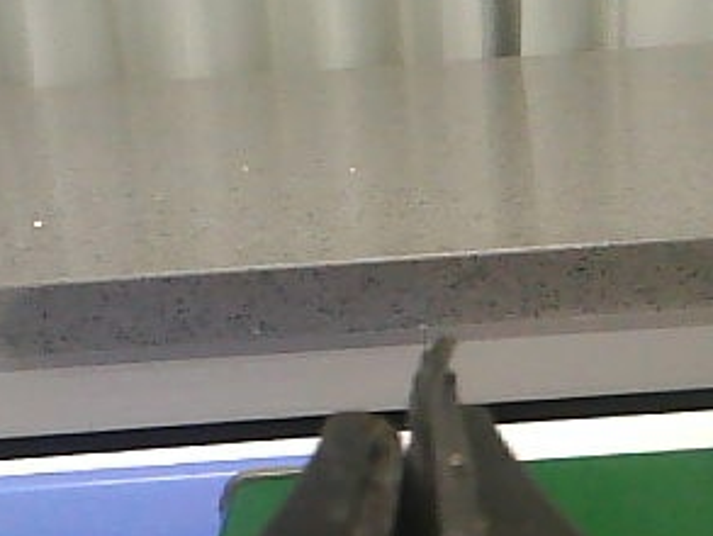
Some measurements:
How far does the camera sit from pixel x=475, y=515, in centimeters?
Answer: 9
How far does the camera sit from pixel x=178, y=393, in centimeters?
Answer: 64
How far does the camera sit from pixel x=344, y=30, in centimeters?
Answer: 119
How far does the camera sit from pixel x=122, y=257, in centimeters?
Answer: 65
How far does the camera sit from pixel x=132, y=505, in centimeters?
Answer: 54
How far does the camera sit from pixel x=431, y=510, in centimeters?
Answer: 10
